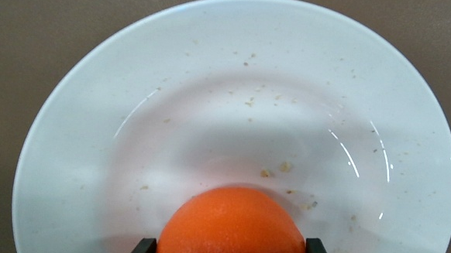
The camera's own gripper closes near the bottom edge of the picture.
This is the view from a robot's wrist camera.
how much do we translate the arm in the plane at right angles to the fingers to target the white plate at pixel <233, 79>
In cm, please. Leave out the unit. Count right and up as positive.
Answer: 0.2, 9.2
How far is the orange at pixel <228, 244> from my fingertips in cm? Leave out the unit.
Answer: 3.7
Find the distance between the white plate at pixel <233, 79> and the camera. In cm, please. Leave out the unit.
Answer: 15.6
